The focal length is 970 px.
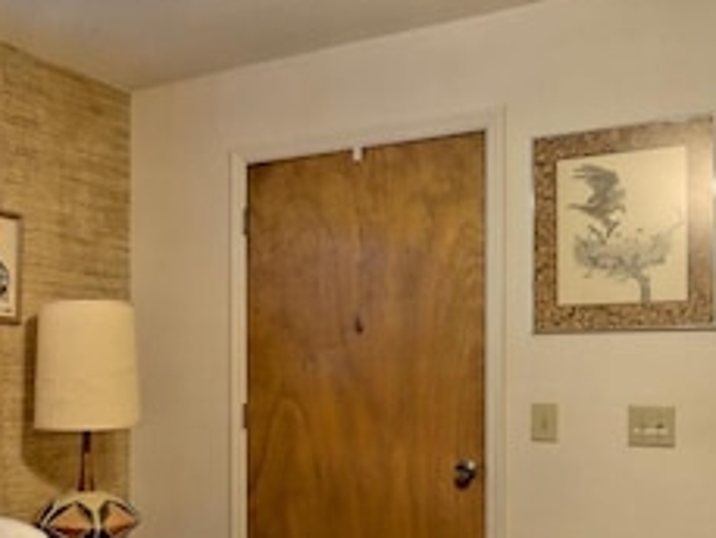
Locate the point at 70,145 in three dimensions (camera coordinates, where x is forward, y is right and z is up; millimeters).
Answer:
(3721, -1138, 486)

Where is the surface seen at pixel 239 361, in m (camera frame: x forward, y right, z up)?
(3.79, -0.48, -0.37)

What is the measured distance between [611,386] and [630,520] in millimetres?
424

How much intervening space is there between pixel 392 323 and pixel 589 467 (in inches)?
32.3

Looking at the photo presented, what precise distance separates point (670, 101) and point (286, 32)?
50.3 inches

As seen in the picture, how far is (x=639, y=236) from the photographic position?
324 centimetres

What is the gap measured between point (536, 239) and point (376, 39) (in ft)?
3.10

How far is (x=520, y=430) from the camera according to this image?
10.9 feet

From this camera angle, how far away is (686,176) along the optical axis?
320 centimetres

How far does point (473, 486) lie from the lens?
3.38m

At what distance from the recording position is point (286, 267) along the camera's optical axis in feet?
12.3

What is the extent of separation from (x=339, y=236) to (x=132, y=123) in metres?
1.10

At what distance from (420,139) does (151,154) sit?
1.18 meters

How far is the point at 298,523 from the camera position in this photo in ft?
11.9

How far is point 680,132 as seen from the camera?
3215 millimetres

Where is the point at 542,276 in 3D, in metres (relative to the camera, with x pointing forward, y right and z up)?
(3.35, 0.58, -0.04)

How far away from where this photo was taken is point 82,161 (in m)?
3.78

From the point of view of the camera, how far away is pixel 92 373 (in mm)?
3253
